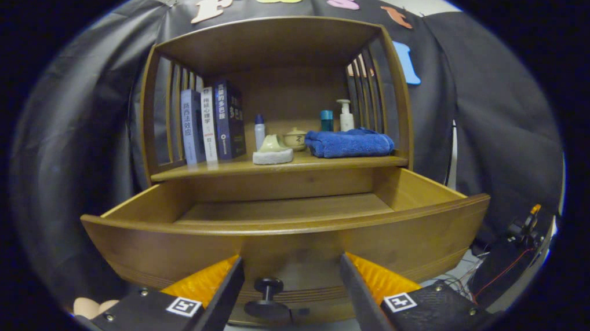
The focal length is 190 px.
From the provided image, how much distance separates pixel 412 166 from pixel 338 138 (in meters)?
0.17

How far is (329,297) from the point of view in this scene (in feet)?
0.45

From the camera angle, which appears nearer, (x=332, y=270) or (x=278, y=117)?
(x=332, y=270)

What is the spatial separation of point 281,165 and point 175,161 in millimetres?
317

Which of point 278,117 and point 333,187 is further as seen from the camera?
point 278,117

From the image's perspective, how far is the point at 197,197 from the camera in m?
0.47

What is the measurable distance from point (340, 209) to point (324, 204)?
4.7 centimetres

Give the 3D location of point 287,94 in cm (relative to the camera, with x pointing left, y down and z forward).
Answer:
(2.5, -30.1, 64.7)

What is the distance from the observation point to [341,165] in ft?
1.08

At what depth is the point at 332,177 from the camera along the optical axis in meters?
0.47

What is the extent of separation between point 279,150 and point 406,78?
77.2 centimetres

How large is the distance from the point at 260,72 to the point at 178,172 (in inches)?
20.48

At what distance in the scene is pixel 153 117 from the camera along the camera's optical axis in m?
0.33

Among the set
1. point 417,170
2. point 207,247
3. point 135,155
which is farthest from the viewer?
point 417,170

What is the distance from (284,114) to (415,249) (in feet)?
2.04

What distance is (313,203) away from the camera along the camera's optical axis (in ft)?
1.45

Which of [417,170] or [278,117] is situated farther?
[417,170]

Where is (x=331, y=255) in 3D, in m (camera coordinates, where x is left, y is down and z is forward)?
(-0.029, 0.080, 0.130)

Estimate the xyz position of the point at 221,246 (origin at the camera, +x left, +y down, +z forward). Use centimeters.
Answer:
(5.7, 7.0, 12.5)

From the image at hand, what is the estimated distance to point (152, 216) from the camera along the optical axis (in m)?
0.28

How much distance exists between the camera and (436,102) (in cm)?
70.6

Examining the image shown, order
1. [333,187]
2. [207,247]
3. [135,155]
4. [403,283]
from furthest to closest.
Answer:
[135,155] → [333,187] → [207,247] → [403,283]

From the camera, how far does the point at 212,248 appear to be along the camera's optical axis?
12.5cm
